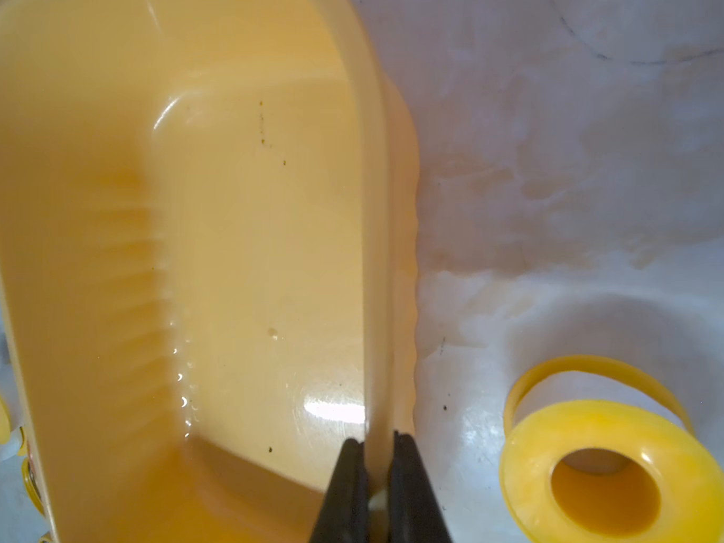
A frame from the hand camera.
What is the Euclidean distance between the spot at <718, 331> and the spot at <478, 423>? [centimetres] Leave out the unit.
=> 8.2
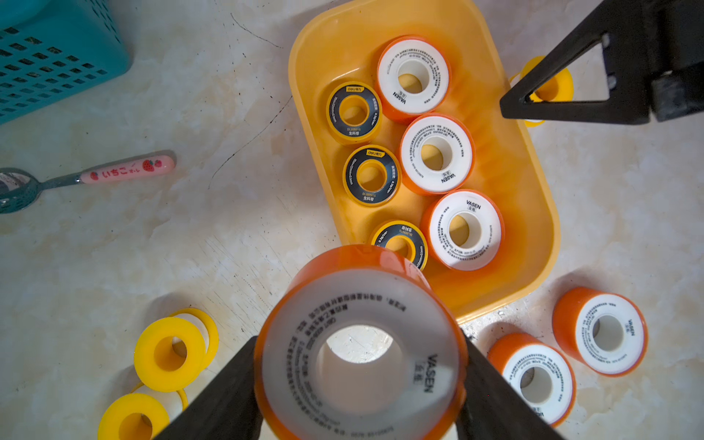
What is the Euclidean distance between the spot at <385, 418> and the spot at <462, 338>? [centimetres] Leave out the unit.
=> 3.6
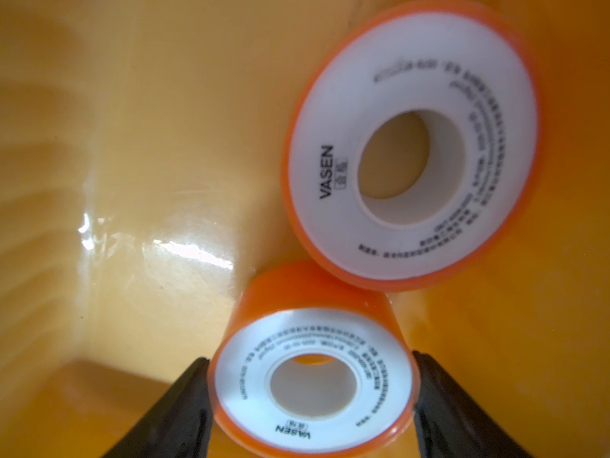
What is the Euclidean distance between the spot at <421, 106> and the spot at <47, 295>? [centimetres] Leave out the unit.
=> 14.8
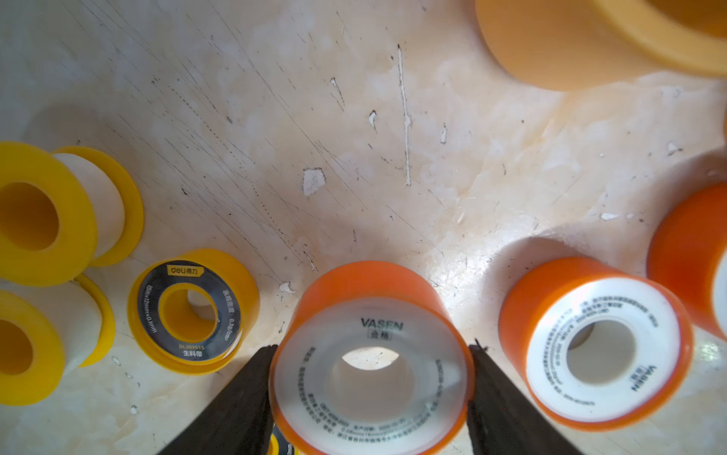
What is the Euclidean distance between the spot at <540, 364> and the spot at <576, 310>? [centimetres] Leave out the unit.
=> 2.7
